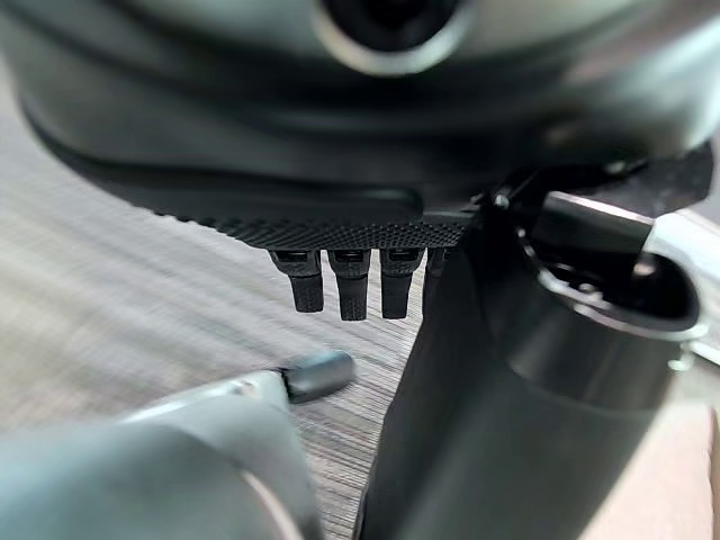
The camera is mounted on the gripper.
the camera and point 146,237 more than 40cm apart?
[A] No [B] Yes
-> [B]
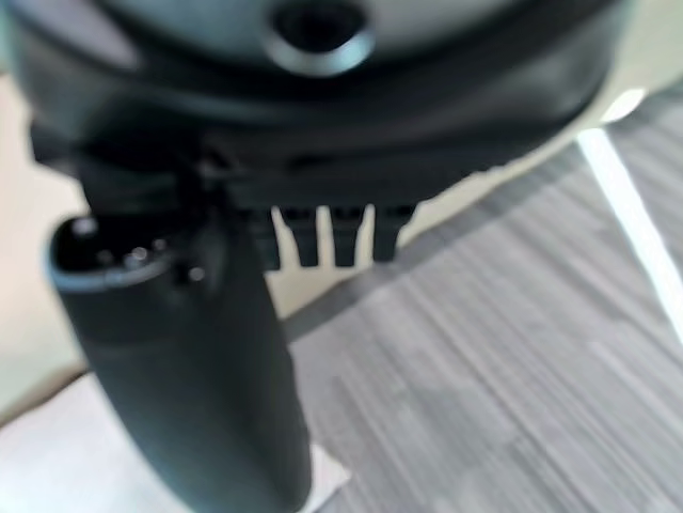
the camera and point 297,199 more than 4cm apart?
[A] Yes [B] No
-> [A]
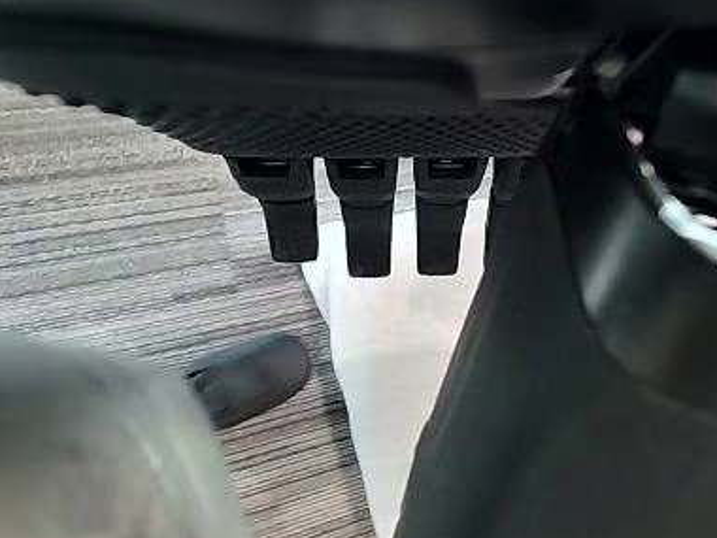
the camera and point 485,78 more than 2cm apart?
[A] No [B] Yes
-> [B]
